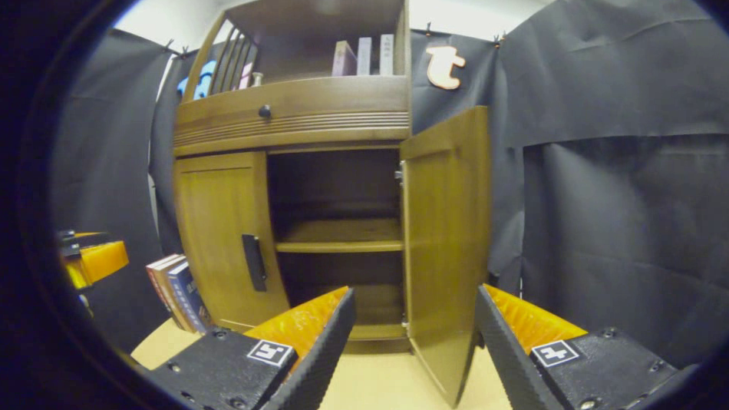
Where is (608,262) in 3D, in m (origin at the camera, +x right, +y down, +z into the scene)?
(0.724, 0.222, 0.452)

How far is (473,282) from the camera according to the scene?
0.457 ft

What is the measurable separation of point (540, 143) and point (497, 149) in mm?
245

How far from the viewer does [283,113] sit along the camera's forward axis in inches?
15.33

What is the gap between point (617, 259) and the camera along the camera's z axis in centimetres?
41.8

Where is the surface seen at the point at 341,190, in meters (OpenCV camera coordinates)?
(-0.067, -0.049, 0.718)

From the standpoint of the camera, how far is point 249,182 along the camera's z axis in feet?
1.33

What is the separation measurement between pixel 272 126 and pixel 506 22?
1.51m

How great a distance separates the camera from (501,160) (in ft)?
3.20

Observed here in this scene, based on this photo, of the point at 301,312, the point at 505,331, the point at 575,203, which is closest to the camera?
the point at 505,331

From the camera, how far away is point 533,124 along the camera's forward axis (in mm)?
769

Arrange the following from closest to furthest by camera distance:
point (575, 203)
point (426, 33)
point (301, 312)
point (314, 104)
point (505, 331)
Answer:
point (505, 331), point (301, 312), point (314, 104), point (575, 203), point (426, 33)

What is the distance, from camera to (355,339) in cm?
45.0

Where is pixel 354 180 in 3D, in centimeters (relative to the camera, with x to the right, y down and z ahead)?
(-2.9, -8.2, 71.8)

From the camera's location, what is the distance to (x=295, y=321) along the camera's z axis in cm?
10.7

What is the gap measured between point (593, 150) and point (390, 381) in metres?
0.92

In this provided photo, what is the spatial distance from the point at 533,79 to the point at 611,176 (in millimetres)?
582

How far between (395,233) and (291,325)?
1.234 ft

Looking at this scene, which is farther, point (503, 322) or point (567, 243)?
point (567, 243)

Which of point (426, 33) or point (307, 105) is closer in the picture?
point (307, 105)

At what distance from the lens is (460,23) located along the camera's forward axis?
2.942 feet

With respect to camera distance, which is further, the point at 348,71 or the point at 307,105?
the point at 348,71

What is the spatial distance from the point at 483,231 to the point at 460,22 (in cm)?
142.0
